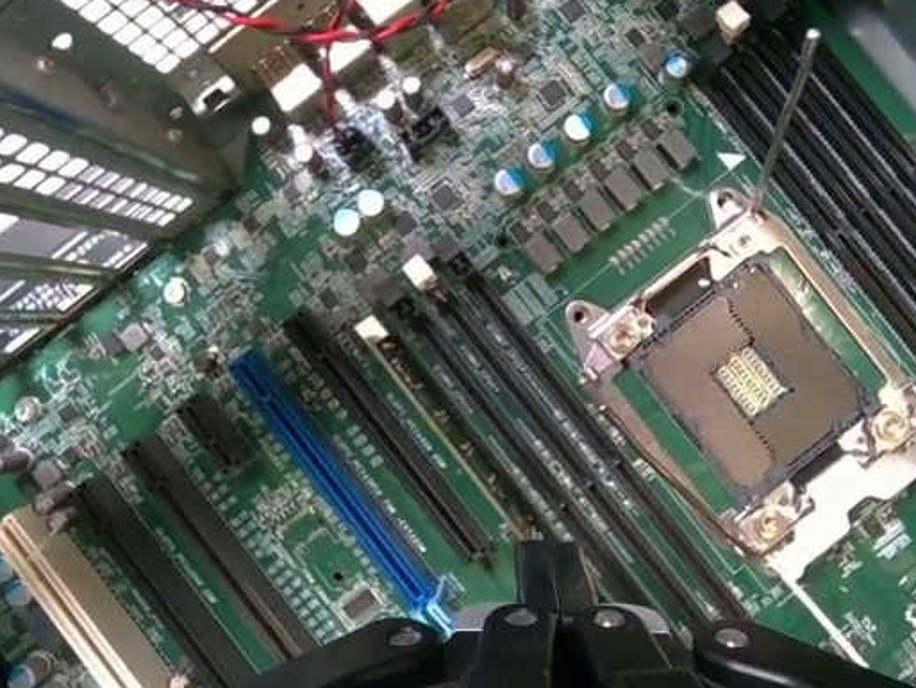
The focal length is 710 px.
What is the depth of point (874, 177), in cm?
20.9
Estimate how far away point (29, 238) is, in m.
0.17
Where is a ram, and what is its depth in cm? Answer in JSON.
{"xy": [449, 429], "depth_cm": 21.4}
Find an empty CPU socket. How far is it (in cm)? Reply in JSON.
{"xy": [752, 379], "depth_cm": 21.3}
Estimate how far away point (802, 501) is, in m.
0.21
